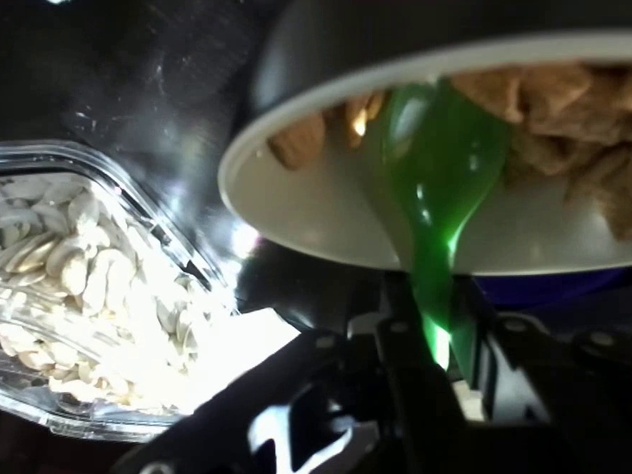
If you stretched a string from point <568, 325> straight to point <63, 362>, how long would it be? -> 26.0 cm
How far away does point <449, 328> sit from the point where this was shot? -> 15.7 cm
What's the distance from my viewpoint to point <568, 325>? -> 23.6 cm
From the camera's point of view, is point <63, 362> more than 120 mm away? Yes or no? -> Yes
